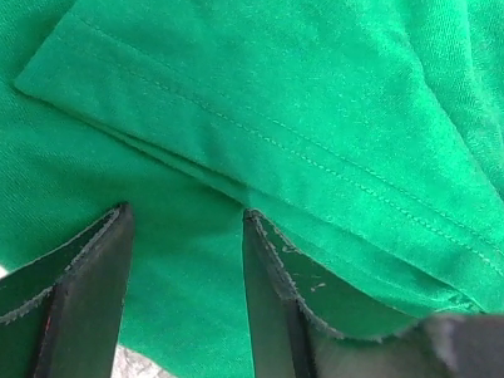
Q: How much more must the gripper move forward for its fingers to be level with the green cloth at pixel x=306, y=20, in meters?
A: 0.045 m
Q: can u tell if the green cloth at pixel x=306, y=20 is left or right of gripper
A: right
